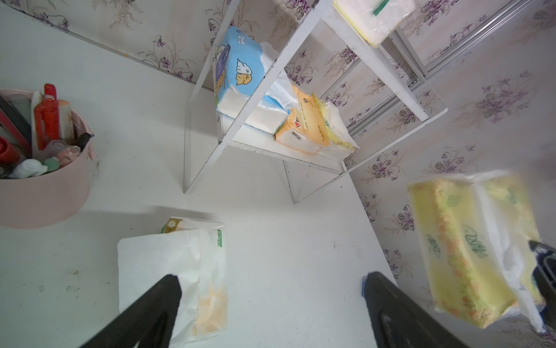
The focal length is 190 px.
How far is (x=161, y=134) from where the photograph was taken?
38.5 cm

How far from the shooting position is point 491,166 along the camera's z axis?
593mm

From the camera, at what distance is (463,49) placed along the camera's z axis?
2.154 feet

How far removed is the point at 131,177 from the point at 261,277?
282 millimetres

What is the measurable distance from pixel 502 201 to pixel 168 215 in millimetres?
425

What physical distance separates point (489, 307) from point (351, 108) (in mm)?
748

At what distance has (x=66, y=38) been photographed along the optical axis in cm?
35.7

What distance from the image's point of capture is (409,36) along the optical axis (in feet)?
1.971

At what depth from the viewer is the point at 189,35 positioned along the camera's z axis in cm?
44.8

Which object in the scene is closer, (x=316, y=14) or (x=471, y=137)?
(x=316, y=14)

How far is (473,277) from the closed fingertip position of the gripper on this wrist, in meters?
0.195

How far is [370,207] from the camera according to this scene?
2.780ft

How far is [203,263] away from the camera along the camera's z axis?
27.7cm

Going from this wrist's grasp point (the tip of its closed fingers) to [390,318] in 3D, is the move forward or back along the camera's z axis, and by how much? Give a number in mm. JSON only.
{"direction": "back", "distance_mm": 17}

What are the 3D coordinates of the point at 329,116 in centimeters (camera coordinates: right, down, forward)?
(12.1, -11.2, 42.5)

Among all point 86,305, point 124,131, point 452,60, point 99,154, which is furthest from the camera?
point 452,60

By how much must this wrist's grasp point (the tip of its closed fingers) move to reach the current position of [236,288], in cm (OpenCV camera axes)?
(-6.5, 13.9, 24.1)

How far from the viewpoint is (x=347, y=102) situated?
777 millimetres

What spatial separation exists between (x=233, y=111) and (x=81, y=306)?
27.9cm

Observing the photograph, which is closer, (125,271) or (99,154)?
(125,271)

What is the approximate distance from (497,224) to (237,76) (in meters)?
0.314

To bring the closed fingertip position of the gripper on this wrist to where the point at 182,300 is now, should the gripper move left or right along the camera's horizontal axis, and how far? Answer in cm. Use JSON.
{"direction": "left", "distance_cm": 11.3}

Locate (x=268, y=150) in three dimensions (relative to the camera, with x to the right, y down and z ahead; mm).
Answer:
(-10, -30, 300)

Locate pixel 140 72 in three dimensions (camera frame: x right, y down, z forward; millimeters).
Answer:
(-291, -201, 422)

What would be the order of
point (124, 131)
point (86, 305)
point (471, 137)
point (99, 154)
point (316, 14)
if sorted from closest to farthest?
point (316, 14), point (86, 305), point (99, 154), point (124, 131), point (471, 137)

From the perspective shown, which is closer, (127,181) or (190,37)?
(127,181)

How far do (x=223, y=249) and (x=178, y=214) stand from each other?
102mm
